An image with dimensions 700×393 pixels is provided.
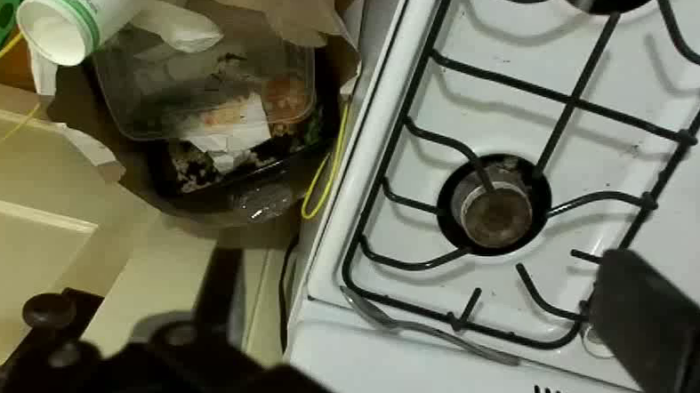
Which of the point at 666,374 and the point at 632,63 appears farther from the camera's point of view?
the point at 632,63

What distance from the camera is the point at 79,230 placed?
990 millimetres

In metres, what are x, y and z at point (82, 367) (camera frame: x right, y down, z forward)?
(-0.043, 0.027, 0.101)

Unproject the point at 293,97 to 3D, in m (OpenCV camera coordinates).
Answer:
(-0.065, -0.113, 0.741)

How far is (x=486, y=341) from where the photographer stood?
638 millimetres

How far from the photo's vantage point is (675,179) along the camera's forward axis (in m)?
0.573

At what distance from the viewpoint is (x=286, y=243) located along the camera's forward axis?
35.43 inches

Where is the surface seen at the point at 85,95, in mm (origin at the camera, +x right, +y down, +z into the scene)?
(-265, -101, 635)

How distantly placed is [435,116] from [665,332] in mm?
440

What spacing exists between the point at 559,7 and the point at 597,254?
223 mm

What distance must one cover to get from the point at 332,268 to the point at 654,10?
0.336 metres

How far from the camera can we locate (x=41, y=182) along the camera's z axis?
107.8 centimetres

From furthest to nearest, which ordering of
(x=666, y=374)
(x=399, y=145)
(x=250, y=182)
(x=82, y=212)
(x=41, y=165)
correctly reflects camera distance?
(x=41, y=165)
(x=82, y=212)
(x=250, y=182)
(x=399, y=145)
(x=666, y=374)

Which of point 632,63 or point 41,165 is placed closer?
point 632,63

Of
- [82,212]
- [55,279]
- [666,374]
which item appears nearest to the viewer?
[666,374]

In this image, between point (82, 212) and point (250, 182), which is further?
point (82, 212)

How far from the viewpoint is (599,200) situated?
0.596 m

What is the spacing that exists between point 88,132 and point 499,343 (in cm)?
44.4

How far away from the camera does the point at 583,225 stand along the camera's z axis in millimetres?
606

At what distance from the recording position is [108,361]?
4.32 inches

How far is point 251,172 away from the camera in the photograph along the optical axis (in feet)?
2.345

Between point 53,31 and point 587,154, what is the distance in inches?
18.00

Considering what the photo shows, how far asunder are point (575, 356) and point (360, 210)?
25.7 centimetres
